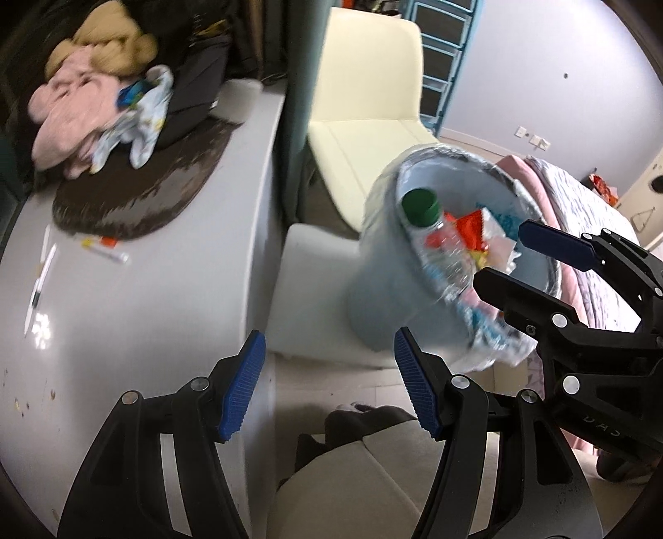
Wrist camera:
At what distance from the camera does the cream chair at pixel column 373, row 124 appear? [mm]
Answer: 705 mm
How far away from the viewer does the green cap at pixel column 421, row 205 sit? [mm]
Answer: 185 mm
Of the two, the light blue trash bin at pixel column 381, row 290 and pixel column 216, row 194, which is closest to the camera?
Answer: the light blue trash bin at pixel column 381, row 290
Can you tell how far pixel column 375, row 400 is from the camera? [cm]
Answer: 78.4 cm
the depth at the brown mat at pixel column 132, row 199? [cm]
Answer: 27.7 cm
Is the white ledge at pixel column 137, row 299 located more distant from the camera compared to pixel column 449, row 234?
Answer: yes
